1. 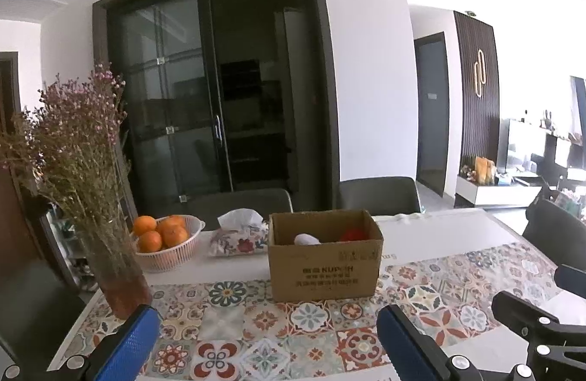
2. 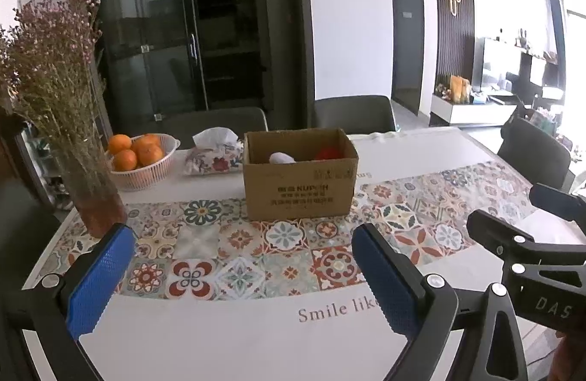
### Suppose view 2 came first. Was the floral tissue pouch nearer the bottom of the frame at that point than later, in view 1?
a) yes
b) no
b

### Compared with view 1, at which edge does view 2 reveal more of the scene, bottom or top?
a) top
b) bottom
b

